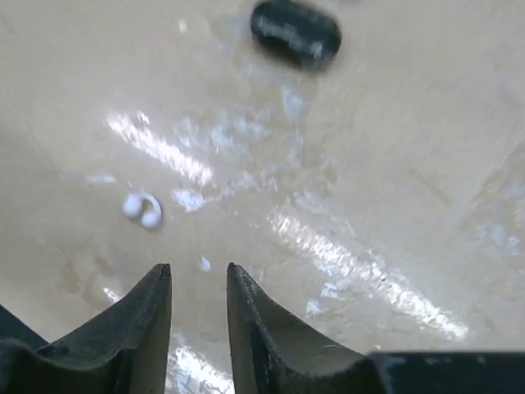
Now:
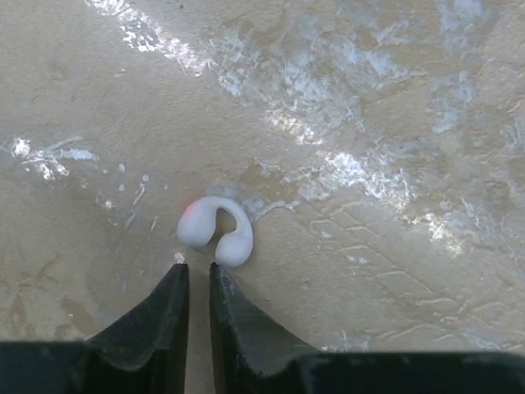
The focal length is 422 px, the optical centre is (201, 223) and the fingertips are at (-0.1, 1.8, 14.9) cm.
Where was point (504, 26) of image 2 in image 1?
[313, 109]
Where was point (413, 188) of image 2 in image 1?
[279, 187]
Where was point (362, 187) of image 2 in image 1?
[253, 188]
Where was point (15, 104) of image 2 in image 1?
[76, 156]
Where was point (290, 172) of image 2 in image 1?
[216, 182]
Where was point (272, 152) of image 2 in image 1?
[207, 172]
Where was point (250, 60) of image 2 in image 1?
[194, 129]
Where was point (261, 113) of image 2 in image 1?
[201, 154]
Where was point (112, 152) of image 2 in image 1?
[125, 176]
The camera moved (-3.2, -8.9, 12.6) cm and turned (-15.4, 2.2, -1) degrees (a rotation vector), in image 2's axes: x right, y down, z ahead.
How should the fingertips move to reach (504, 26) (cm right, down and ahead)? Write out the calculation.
Match in image 1: (313, 109)
Lens distortion: small
Without the rotation = (313, 109) rotated by (15.4, -2.2, 1) degrees = (311, -22)
Parallax in x = 311 - 504 = -193 px
Pixels from centre = 311 - 201 = 110 px
Depth = (focal length * move right - pixels from centre * move ahead) / parallax = (422 * (-3.2) - 110 * 12.6) / (-193) = (-1350.4 - 1386) / (-193) = -2736.4 / (-193) = 14.2 cm
Right of the camera ~ 10.4 cm
Down from the camera ~ -6.7 cm
Offset = (right, down, depth) - fingertips = (10.4, -6.7, 14.2) - (-0.1, 1.8, 14.9) = (10.5, -8.5, -0.7) cm
Is that point where the fingertips would close? no
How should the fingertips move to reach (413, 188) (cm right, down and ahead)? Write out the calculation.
Match in image 1: (279, 187)
Lens distortion: small
Without the rotation = (279, 187) rotated by (15.4, -2.2, 1) degrees = (268, 69)
Parallax in x = 268 - 413 = -145 px
Pixels from centre = 268 - 201 = 67 px
Depth = (focal length * move right - pixels from centre * move ahead) / parallax = (422 * (-3.2) - 67 * 12.6) / (-145) = (-1350.4 - 844.2) / (-145) = -2194.6 / (-145) = 15.1 cm
Right of the camera = (x - centre x) * depth / focal length = (413 - 201) * 15.1 / 422 = 7.6 cm
Down from the camera = (y - centre y) * depth / focal length = (188 - 223) * 15.1 / 422 = -1.3 cm
Offset = (right, down, depth) - fingertips = (7.6, -1.3, 15.1) - (-0.1, 1.8, 14.9) = (7.7, -3.1, 0.2) cm
Is that point where the fingertips would close? no
